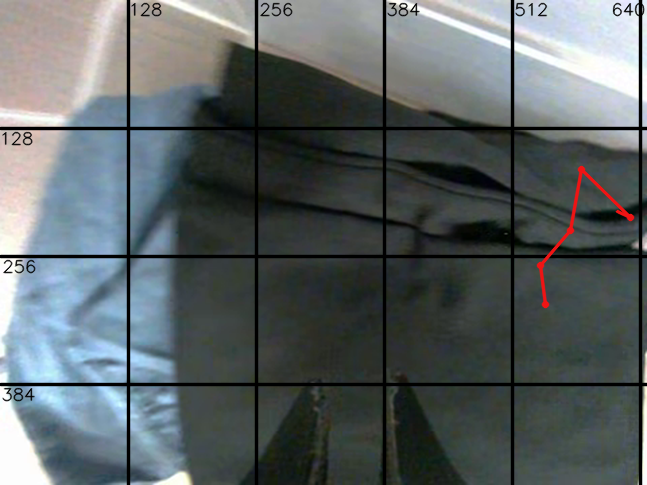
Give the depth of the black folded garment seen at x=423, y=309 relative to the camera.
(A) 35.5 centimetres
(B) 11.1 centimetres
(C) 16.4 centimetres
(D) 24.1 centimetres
(C) 16.4 centimetres
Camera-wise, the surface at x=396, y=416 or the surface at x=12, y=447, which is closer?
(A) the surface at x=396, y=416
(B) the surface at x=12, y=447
(A) the surface at x=396, y=416
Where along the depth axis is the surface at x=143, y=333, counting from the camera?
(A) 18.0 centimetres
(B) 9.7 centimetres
(A) 18.0 centimetres
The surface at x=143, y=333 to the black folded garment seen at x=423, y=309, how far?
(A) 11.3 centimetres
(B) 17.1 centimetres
(A) 11.3 centimetres
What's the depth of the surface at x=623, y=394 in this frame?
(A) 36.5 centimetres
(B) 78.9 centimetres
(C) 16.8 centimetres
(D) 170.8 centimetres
(C) 16.8 centimetres
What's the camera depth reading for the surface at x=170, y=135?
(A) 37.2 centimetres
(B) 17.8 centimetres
(B) 17.8 centimetres
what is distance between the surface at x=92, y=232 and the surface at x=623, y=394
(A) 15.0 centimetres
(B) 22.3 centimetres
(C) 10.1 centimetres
(B) 22.3 centimetres
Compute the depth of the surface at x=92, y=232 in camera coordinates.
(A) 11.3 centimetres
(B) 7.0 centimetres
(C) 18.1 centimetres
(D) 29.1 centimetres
(C) 18.1 centimetres
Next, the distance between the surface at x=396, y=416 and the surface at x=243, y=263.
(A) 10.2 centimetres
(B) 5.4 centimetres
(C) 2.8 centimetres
(A) 10.2 centimetres
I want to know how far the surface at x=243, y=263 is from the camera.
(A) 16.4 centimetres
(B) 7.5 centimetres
(A) 16.4 centimetres
